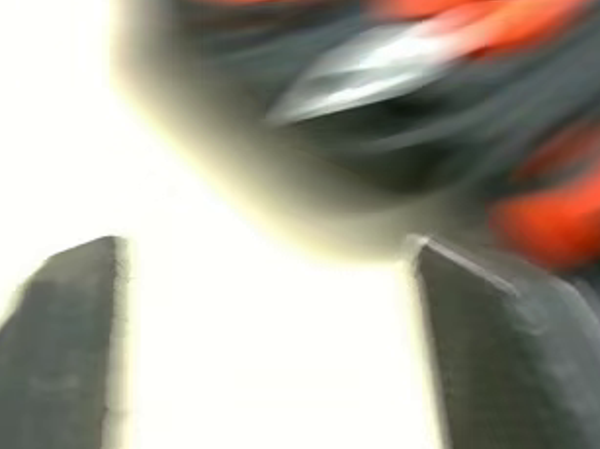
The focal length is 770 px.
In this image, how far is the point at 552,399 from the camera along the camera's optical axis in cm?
6.5

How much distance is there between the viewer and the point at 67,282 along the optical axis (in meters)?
0.079

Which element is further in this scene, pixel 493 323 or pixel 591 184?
pixel 591 184

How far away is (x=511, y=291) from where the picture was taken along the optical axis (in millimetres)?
75

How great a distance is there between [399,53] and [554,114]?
0.052m

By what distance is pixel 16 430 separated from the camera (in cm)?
6.0

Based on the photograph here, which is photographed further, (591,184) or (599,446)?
(591,184)

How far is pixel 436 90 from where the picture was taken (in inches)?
9.70

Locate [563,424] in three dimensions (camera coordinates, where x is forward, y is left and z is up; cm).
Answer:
(6.3, -2.2, -1.6)

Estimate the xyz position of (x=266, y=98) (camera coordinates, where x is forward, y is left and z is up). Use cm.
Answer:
(25.2, 1.1, 4.0)

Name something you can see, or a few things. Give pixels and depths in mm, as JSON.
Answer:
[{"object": "tool case", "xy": [548, 92], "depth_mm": 243}]

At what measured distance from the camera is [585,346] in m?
0.070

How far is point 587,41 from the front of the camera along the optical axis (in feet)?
0.845

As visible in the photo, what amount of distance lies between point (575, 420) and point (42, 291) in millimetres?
52

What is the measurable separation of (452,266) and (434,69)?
0.173 metres

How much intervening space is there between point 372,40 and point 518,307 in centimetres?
19.9

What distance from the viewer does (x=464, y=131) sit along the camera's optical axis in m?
0.234
